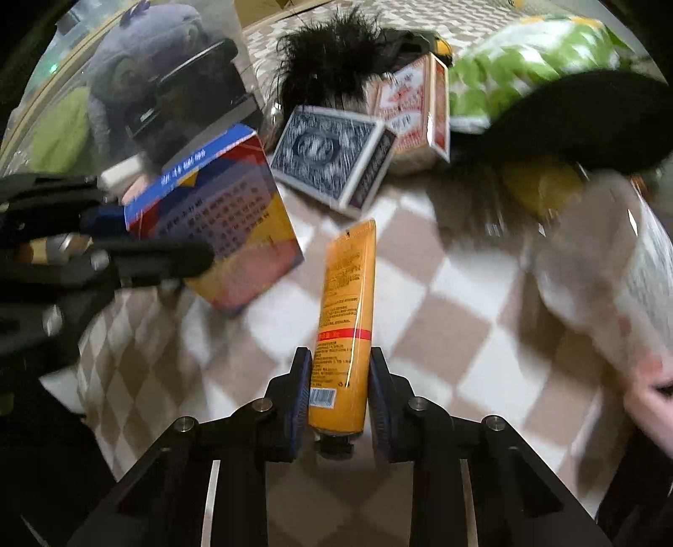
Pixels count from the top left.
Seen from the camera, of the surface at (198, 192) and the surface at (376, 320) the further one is the surface at (376, 320).
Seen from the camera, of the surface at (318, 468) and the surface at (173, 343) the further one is the surface at (173, 343).
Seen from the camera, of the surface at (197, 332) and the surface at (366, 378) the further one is the surface at (197, 332).
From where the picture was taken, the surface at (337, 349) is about 10.4 cm away.
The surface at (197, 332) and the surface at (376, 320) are 10.4 cm apart.
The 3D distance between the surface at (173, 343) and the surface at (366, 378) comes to 12.3 cm.
